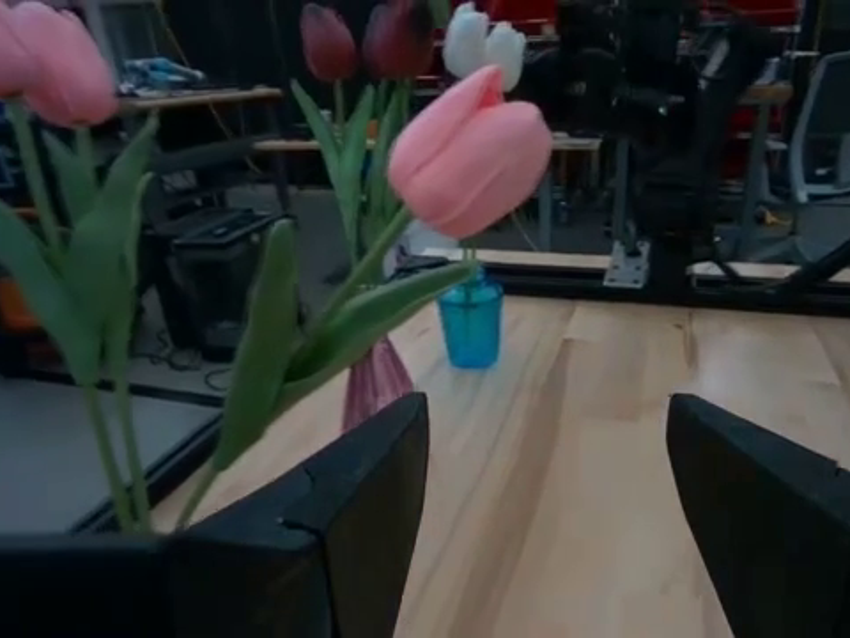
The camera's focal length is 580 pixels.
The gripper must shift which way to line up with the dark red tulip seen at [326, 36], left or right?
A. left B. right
A
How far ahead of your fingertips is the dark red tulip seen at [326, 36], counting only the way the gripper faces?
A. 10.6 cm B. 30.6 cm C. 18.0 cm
B
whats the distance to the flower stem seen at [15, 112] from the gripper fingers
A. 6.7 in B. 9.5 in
B
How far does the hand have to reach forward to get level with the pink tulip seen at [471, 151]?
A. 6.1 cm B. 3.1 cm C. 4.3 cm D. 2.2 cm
A
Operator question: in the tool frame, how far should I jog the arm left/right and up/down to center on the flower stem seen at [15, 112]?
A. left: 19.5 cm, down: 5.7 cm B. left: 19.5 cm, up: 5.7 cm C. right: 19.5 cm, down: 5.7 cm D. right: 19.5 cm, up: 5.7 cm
B
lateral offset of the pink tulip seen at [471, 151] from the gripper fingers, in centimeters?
Left: 1.9 cm
